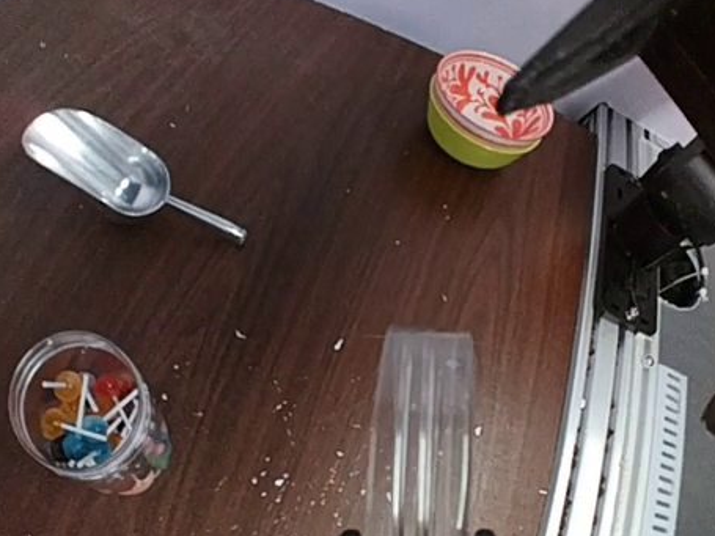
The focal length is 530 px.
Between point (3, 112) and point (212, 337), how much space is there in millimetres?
290

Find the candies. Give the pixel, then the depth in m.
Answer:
(84, 420), 0.232 m

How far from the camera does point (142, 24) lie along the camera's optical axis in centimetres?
47.6

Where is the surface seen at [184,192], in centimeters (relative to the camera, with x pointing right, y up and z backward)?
(-13.5, 5.9, -39.6)

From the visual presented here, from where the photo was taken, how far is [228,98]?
45.2cm

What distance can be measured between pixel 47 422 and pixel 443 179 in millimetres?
366

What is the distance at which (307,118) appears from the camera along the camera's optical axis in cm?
46.1

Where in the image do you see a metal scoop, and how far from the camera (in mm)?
[99, 168], 335 mm

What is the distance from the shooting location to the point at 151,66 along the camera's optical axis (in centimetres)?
45.1

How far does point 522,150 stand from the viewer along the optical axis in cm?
43.5

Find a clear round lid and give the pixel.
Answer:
(421, 470)

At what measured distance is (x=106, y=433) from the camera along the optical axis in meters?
0.237

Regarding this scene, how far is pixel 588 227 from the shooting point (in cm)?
48.6

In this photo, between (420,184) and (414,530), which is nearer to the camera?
(414,530)

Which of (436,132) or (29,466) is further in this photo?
(436,132)

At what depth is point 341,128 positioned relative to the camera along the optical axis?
1.528 feet

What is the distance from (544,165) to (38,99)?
49.3 cm

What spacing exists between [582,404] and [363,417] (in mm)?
185

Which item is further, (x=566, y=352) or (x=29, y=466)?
(x=566, y=352)

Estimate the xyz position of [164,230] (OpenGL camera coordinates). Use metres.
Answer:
(-0.144, 0.028, -0.376)
